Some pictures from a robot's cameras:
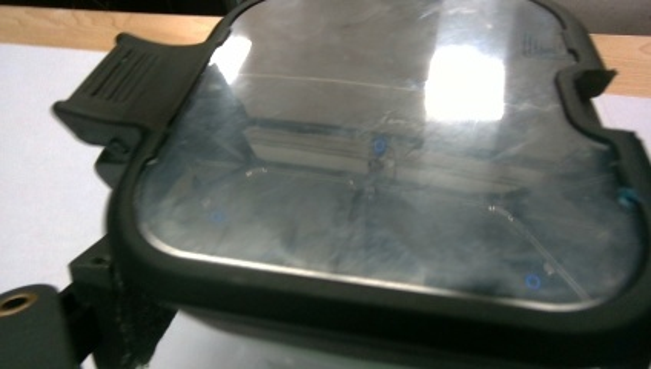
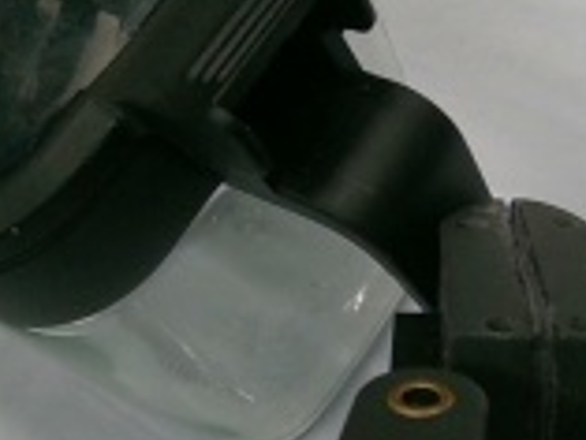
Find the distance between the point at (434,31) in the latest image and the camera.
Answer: Depth: 20.2 cm.
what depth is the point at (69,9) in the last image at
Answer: Roughly 10.8 cm from the viewpoint.
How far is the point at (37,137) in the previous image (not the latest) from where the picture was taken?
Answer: I'd say 19.5 cm.
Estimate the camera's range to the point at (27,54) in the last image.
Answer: Depth: 10.8 cm.
